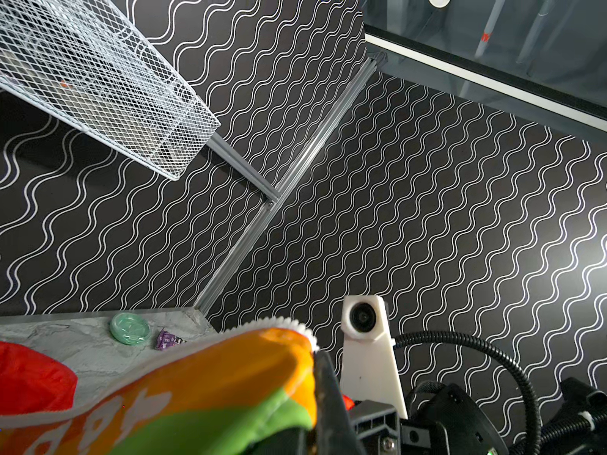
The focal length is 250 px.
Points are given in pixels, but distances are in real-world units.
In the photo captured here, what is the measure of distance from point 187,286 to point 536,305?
2.780 feet

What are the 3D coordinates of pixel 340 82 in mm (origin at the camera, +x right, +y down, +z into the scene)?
(122, -442, 798)

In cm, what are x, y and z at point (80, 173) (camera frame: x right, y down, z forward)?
(-34.6, -7.9, 40.6)

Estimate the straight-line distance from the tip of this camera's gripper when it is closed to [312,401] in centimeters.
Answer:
2.5

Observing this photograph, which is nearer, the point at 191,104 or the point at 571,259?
the point at 191,104

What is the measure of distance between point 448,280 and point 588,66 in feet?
6.62

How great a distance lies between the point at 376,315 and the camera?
202 mm

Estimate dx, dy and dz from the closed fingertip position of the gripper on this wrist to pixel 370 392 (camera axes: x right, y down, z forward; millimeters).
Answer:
(46, 66, 93)

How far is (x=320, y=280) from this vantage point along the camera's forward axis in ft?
2.40

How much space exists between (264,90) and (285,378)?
61.6 cm

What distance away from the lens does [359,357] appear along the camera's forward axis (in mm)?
201

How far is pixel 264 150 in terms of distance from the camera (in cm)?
67.8

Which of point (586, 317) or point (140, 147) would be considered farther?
point (586, 317)

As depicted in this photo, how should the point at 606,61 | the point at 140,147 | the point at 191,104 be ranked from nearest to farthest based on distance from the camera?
the point at 140,147 → the point at 191,104 → the point at 606,61

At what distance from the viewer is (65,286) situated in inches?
18.60

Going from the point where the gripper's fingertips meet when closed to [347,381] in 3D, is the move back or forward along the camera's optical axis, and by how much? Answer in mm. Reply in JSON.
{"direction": "forward", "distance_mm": 102}

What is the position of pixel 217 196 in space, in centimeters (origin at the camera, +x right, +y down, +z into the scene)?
(-21.7, -7.6, 65.1)

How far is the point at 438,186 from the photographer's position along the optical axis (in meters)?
0.66

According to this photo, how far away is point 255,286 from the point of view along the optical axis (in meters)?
0.81

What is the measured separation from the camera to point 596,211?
52.4 centimetres

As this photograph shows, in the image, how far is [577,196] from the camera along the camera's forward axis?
541 millimetres

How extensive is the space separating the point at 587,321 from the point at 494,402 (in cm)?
24.1

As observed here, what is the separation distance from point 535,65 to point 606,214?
182.3 cm

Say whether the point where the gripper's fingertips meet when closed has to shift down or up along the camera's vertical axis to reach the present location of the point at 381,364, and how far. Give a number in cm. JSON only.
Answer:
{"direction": "down", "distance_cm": 5.0}

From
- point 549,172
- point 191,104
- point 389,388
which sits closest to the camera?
point 389,388

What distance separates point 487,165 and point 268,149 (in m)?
0.57

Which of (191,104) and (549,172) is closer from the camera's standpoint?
(191,104)
